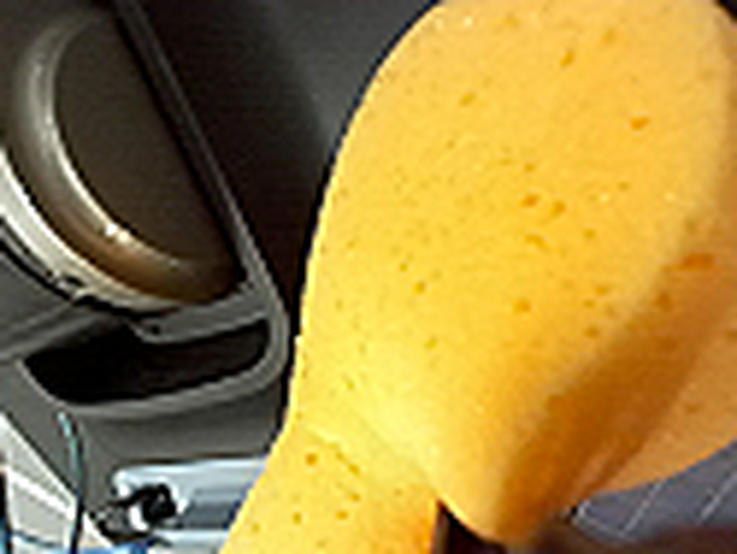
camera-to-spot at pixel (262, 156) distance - 20.7 centimetres.
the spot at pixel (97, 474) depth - 34.7 centimetres.
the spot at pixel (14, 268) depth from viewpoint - 18.5 centimetres.
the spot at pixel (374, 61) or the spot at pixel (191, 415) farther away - The spot at pixel (191, 415).
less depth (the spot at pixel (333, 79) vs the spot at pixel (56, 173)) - The spot at pixel (56, 173).
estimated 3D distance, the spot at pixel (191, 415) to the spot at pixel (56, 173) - 15.7 centimetres.
